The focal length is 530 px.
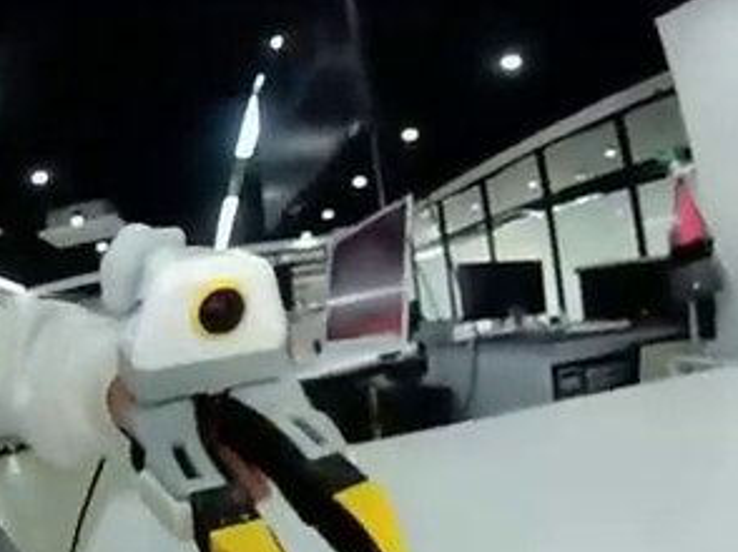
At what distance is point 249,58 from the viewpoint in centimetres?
300.3

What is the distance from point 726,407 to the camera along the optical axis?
1.957 feet

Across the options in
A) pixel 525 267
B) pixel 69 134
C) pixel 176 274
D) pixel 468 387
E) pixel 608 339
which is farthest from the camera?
pixel 69 134

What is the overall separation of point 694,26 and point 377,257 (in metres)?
2.247

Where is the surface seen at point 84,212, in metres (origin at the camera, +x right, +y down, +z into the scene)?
(-2.532, -0.712, 4.289)

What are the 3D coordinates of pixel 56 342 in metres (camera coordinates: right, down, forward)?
(-0.198, 0.030, 0.293)

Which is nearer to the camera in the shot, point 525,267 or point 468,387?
point 468,387

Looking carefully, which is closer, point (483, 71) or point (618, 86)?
point (618, 86)

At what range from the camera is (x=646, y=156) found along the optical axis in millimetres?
3137

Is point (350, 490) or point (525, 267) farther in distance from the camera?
point (525, 267)

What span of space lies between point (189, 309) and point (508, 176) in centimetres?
468.3

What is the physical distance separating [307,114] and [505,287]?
2142mm

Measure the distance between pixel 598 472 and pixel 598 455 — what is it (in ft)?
0.190

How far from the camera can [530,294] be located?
9.331ft

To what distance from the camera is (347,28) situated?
706mm

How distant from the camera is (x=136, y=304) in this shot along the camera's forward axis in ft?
0.755

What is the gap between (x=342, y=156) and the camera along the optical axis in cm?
73.9

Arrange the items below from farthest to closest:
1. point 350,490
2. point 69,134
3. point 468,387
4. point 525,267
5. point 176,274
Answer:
1. point 69,134
2. point 525,267
3. point 468,387
4. point 176,274
5. point 350,490

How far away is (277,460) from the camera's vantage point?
216 millimetres

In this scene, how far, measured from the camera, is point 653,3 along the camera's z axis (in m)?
2.351

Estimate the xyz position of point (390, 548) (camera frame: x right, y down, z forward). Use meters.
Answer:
(0.007, 0.096, 0.171)

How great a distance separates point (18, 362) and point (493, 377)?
7.486ft

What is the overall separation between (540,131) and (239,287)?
13.009ft
